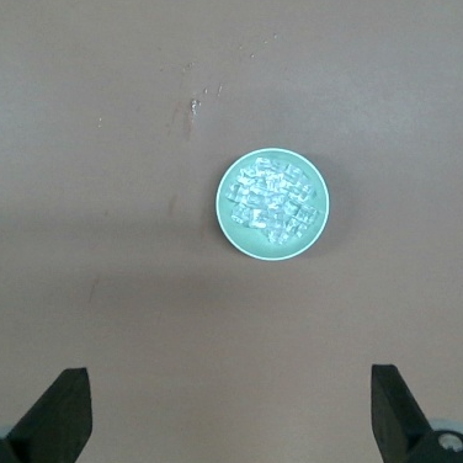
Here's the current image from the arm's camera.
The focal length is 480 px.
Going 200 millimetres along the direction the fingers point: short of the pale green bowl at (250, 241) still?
Yes
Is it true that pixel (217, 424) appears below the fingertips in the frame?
Yes
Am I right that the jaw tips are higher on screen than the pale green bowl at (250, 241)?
No
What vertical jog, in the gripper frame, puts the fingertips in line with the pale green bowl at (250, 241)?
Down 42 millimetres
